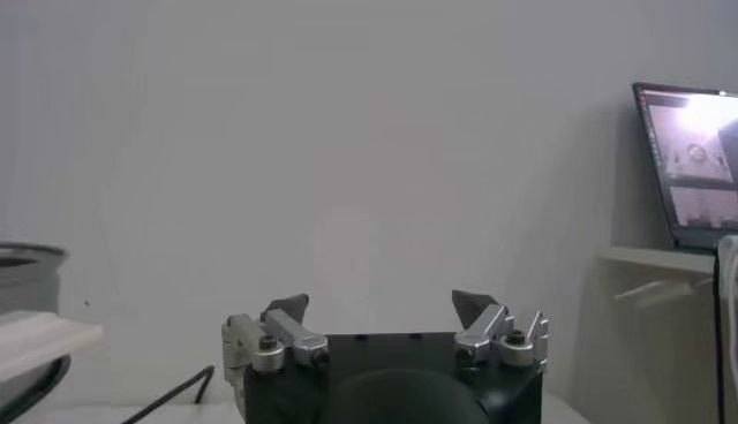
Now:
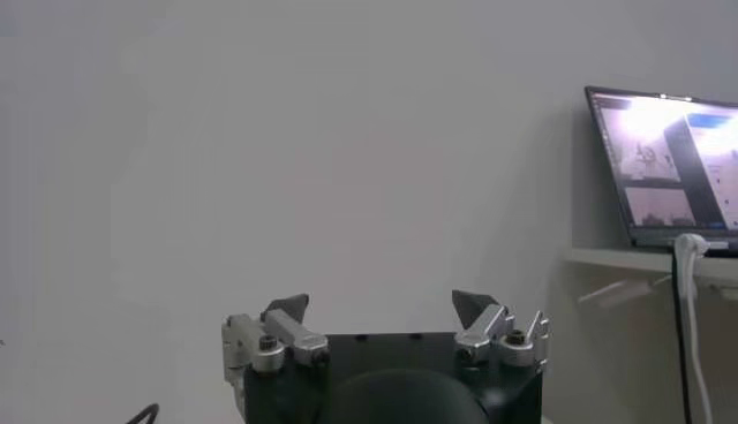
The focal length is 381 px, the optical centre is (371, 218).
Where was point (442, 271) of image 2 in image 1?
[478, 262]
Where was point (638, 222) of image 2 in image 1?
[682, 223]
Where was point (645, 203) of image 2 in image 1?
[691, 204]
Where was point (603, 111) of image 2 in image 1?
[651, 108]
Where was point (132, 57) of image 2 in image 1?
[199, 53]
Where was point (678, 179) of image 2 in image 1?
[731, 179]
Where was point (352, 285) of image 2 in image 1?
[391, 270]
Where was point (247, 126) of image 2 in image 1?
[299, 117]
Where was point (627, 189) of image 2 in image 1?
[673, 189]
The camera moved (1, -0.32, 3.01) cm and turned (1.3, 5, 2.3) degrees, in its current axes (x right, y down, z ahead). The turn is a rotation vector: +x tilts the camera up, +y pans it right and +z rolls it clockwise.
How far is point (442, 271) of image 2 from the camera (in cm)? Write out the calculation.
Match in image 1: (478, 262)
Lens distortion: small
With the camera's turn undone = (478, 262) rotated by (-1.3, -5, -2.3) degrees = (445, 266)
Disparity in y = 266 - 271 = -5 px, too small to triangulate
Estimated depth ≈ 57.8 cm
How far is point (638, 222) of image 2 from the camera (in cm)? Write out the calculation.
Match in image 1: (682, 223)
Lens distortion: small
With the camera's turn undone = (682, 223) rotated by (-1.3, -5, -2.3) degrees = (630, 220)
Disparity in x = 630 - 638 = -8 px, too small to triangulate
Estimated depth ≈ 55.6 cm
